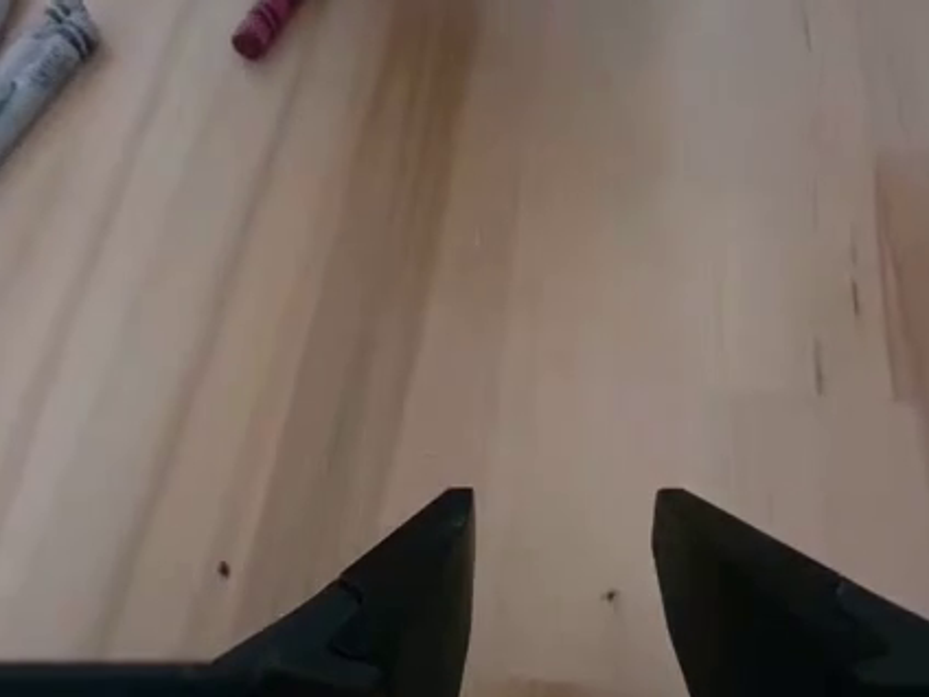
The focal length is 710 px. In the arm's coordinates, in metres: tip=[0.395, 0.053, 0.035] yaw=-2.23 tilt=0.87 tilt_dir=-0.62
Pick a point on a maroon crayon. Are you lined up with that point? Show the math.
Maroon crayon: pixel (257, 36)
Where the gripper would land if it went straight down: (574, 587)
Gap right in the image ≈ -0.084 m
Gap up in the image ≈ 0.155 m
Image right, in the arm's axes = (cos(yaw), sin(yaw)) = (cos(-2.23), sin(-2.23)) = (-0.612, -0.790)
Image up, in the arm's axes = (-sin(yaw), cos(yaw)) = (0.790, -0.612)
Move = gap right · image right + gap up · image up = -0.084 · (-0.612, -0.790) + 0.155 · (0.790, -0.612) = (0.174, -0.028) m
Target = tip + move = (0.395, 0.053) + (0.174, -0.028) = (0.569, 0.025) m
Distance to move = √(0.174² + (-0.028)²) = 0.176 m
Lined up (within 0.02 m)? 0.176 ≥ 0.02, so no
